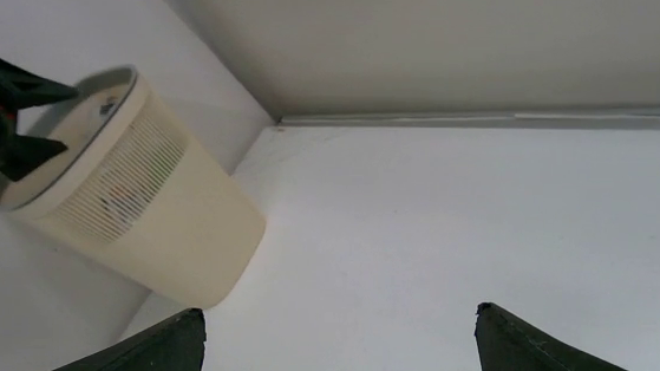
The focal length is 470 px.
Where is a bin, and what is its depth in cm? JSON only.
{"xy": [180, 230], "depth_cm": 64.3}
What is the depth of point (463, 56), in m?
0.644
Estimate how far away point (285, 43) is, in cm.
80.6
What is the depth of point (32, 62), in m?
0.686
